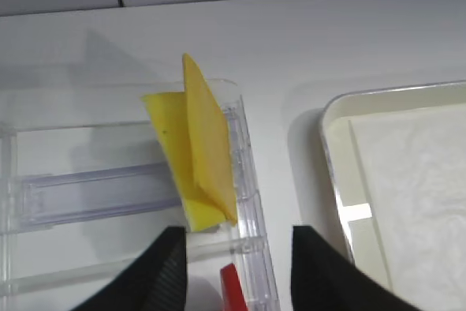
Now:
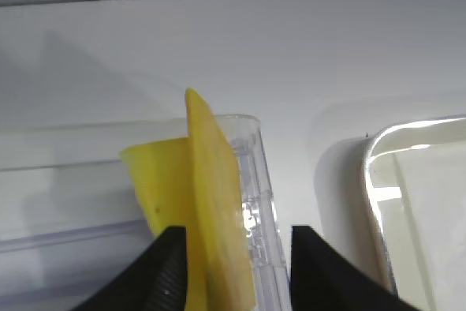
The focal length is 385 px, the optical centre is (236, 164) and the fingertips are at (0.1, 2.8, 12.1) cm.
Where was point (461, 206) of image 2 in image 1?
[404, 162]
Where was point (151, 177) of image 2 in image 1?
[160, 110]
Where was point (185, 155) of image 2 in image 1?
[183, 103]
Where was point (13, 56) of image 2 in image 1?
[64, 47]
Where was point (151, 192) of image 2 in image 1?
[160, 121]
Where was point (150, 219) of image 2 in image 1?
[160, 137]
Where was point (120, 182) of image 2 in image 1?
[139, 138]
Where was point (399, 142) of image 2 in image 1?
[349, 108]
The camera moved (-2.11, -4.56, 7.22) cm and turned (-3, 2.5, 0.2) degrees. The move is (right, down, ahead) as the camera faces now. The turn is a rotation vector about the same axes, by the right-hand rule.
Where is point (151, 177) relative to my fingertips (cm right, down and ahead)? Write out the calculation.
Same point in image 1: (160, 110)
Lens distortion: small
With the camera's turn undone = (160, 110) rotated by (3, -2.5, -0.2) degrees = (141, 89)
Disparity in y = 89 - 177 = -88 px
Pixels from centre = 89 - 164 = -75 px
Depth = (focal length * move down - pixels from centre * move ahead) / disparity = (385 * (-4.56) - (-75) * 7.22) / (-88) = (-1755.6 - (-541.5)) / (-88) = -1214.1 / (-88) = 13.8 cm
Right of the camera = (x - centre x) * depth / focal length = (151 - 236) * 13.8 / 385 = -3.0 cm
Down from the camera = (y - centre y) * depth / focal length = (177 - 164) * 13.8 / 385 = 0.5 cm
From the fingertips = (right, down, depth) - fingertips = (-3.0, 0.5, 13.8) - (0.1, 2.8, 12.1) = (-3.1, -2.3, 1.7) cm
Is that point where the fingertips would close? no
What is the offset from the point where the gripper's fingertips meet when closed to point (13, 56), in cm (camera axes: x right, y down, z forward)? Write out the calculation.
Same point in image 1: (64, 47)
Lens distortion: small
With the camera's turn undone = (64, 47) rotated by (3, -2.5, -0.2) degrees = (40, 23)
Disparity in y = 23 - 56 = -33 px
Pixels from centre = 23 - 164 = -141 px
Depth = (focal length * move down - pixels from centre * move ahead) / disparity = (385 * (-4.56) - (-141) * 7.22) / (-33) = (-1755.6 - (-1018.02)) / (-33) = -737.58 / (-33) = 22.4 cm
Right of the camera ~ -12.8 cm
Down from the camera ~ -6.2 cm
From the fingertips = (right, down, depth) - fingertips = (-12.8, -6.2, 22.4) - (0.1, 2.8, 12.1) = (-12.9, -9.0, 10.3) cm
Is that point where the fingertips would close? no
